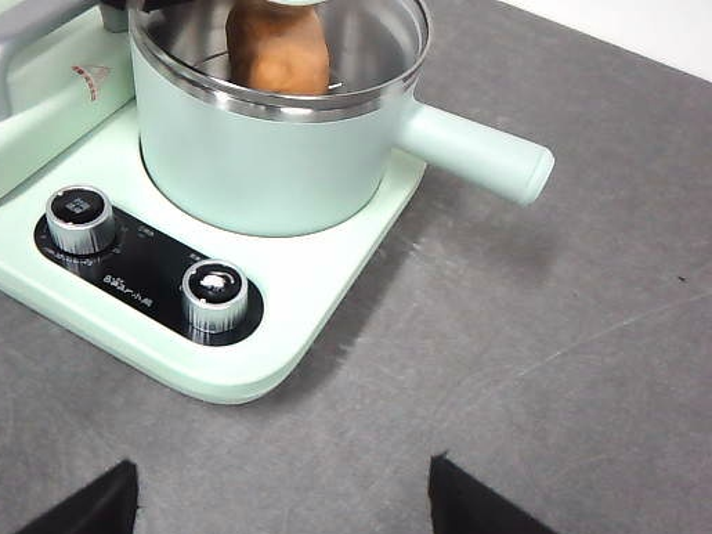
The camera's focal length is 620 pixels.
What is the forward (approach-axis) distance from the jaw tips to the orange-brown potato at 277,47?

0.25 metres

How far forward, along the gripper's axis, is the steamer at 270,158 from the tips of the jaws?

0.22 metres

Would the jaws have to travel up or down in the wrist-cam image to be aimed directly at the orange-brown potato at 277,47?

Up

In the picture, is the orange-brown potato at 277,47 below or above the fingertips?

Above

